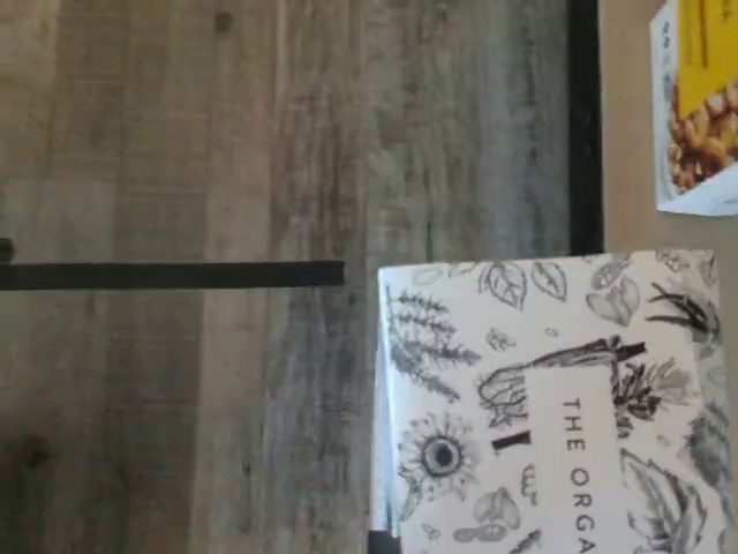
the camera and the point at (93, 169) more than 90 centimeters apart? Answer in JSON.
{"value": false}
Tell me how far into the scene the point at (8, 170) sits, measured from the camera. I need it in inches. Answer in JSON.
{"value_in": 20.4}
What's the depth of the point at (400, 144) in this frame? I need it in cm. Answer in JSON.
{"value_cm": 53.0}
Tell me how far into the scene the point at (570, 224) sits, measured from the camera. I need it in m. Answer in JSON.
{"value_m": 0.523}
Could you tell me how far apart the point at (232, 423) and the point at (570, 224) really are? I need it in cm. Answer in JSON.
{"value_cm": 28.8}
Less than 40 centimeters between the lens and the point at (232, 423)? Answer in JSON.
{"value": false}
